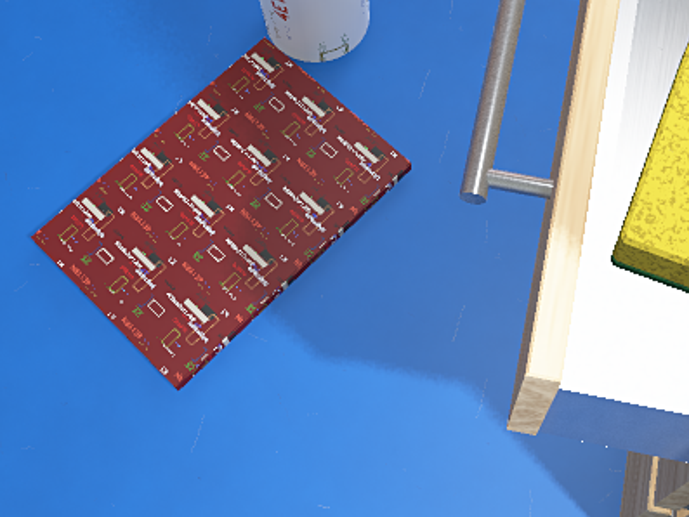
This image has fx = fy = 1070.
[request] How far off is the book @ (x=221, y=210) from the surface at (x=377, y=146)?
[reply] around 4.4 inches
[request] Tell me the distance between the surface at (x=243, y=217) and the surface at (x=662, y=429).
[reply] around 14.9 inches
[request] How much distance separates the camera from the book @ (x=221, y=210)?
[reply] around 27.8 inches
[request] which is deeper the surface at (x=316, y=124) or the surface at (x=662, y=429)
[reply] the surface at (x=316, y=124)
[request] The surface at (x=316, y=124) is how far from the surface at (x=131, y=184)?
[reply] around 5.1 inches
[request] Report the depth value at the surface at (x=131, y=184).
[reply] around 28.2 inches
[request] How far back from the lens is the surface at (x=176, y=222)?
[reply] around 27.7 inches
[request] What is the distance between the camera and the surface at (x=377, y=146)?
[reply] around 28.1 inches
